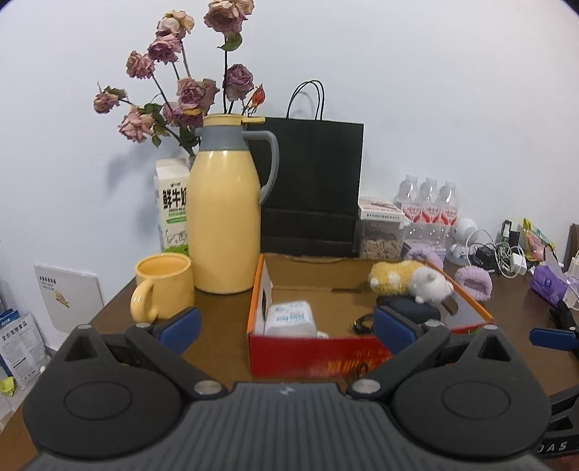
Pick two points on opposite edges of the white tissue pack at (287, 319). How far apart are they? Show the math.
Real size ≈ 6.2 cm
Edges: (266, 319), (313, 319)
Apparent size = 313 - 266 = 47 px
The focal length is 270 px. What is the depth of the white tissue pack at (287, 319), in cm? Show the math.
Distance = focal length · real size / apparent size = 270 · 6.2 / 47 = 35.6 cm
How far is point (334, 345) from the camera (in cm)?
27.1
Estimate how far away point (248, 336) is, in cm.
27.1
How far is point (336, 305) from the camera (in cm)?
46.0
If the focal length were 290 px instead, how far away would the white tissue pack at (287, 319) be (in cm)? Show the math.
Distance = focal length · real size / apparent size = 290 · 6.2 / 47 = 38.3 cm
